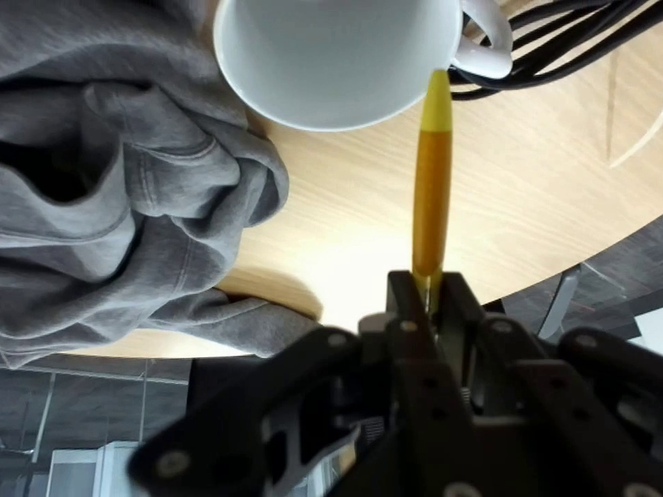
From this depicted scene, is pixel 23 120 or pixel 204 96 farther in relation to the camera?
pixel 204 96

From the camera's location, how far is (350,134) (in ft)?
1.243

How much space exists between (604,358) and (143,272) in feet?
1.117

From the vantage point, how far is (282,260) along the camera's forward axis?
0.541 m

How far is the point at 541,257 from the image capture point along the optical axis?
0.609 meters

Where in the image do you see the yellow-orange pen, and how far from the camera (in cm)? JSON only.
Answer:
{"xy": [433, 194], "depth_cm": 15.2}

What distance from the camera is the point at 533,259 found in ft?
2.016

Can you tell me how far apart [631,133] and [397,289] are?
362 mm

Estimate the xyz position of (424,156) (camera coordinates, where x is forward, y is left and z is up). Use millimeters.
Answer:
(149, -27, 27)

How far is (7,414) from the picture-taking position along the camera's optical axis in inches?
134.01

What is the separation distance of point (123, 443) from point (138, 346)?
14.874 feet

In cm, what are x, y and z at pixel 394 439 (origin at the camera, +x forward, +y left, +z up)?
(9.1, -1.1, -3.4)

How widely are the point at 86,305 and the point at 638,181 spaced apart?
501 mm

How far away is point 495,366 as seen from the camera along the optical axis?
0.376 ft

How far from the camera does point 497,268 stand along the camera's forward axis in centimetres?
62.4

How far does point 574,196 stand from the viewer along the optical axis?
1.622 feet

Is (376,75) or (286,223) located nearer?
(376,75)

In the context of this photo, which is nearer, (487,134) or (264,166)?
(264,166)
